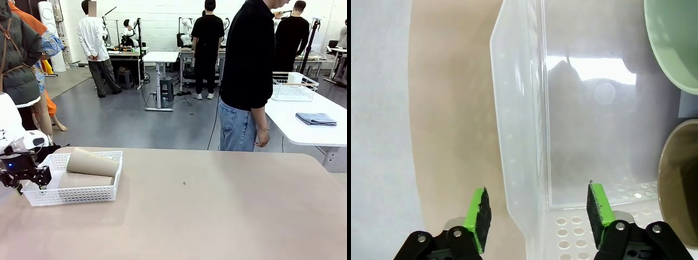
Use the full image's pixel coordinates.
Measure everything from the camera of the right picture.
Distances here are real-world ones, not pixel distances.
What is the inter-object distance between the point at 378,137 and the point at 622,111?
19.6 centimetres

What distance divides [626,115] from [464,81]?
117 millimetres

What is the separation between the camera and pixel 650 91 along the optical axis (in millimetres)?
154

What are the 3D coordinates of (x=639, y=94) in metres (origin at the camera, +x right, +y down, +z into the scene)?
(0.082, -0.025, 0.156)

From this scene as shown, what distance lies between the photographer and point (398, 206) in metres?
0.201

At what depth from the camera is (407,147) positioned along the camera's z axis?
17.9 centimetres

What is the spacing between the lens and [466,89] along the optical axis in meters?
0.161

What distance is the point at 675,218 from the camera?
147mm

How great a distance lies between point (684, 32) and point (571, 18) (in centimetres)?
7.4

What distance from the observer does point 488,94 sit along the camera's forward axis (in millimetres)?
162

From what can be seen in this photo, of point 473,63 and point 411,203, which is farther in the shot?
point 411,203

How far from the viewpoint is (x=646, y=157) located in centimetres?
17.2

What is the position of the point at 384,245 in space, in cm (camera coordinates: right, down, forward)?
(-16.6, 13.6, 22.4)

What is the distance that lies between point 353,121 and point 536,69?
0.541ft

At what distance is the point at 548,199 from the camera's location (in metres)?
0.188

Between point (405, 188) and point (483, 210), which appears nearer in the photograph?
point (483, 210)

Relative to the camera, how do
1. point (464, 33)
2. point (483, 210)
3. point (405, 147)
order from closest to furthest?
point (483, 210), point (464, 33), point (405, 147)
